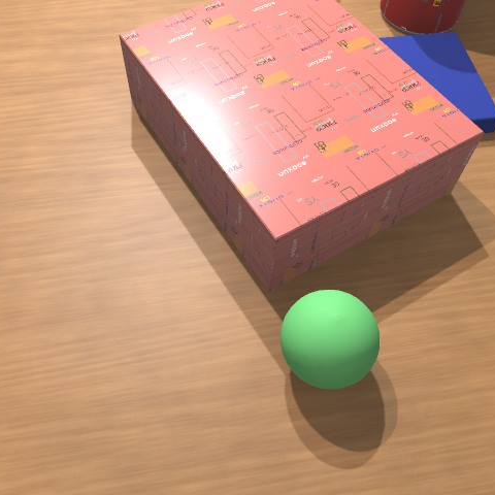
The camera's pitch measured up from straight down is 32°.
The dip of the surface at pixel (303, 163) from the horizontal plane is 0°.
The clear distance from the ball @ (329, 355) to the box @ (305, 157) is 2.6 centimeters.
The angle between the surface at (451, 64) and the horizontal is 0°.
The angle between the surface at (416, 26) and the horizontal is 90°.
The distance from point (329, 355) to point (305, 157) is 12.5 centimeters.
